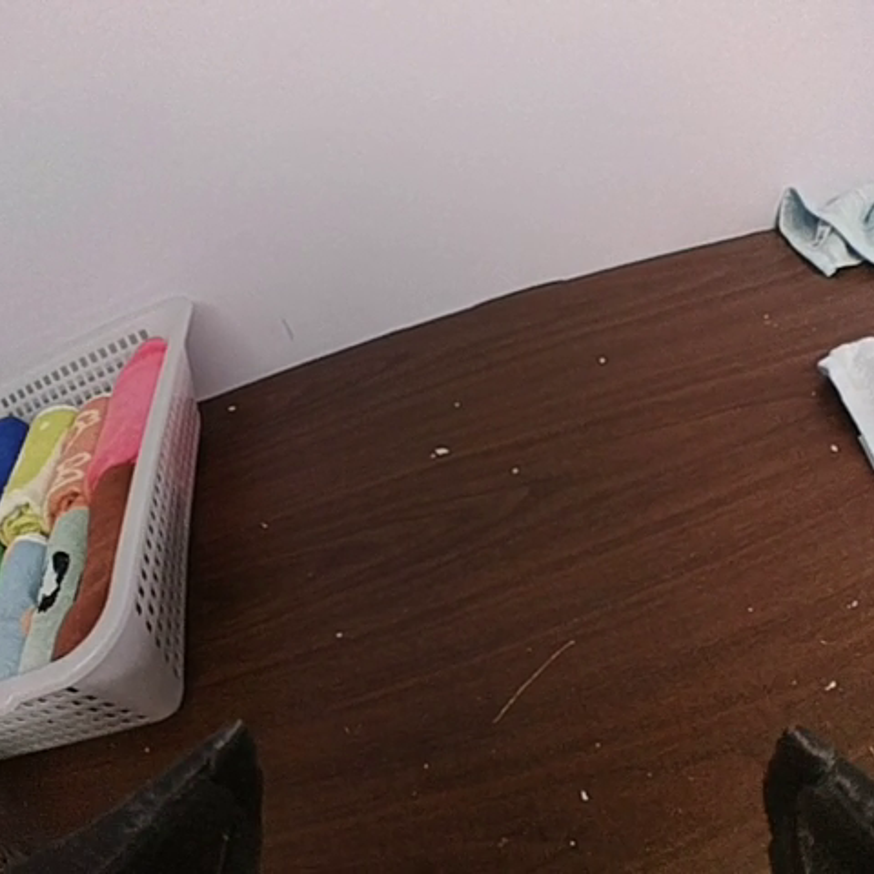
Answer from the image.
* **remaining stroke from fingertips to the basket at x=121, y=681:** 10.0 cm
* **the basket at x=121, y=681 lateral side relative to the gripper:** Left
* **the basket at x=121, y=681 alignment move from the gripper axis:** Left by 17.7 cm; down by 10.0 cm
